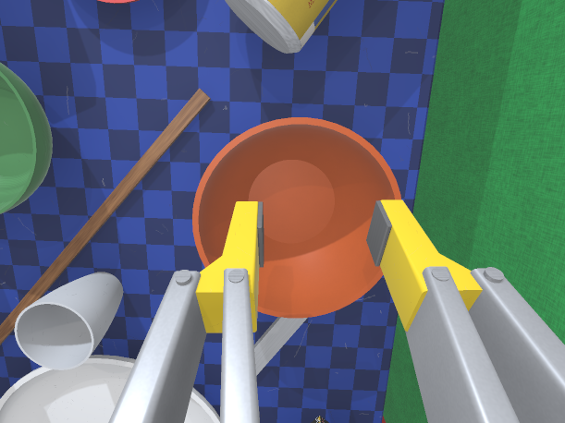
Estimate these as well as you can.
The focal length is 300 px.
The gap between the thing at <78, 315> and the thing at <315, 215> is 7.7 centimetres.
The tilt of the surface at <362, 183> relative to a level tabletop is 64 degrees.
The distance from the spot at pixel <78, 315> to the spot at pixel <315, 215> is 15.3 centimetres.
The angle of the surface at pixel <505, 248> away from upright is 0 degrees.
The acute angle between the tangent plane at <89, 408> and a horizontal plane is 0 degrees.
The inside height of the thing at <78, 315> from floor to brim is 4.9 centimetres.
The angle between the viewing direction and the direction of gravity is 16 degrees.
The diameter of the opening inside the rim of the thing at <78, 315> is 4.3 centimetres.
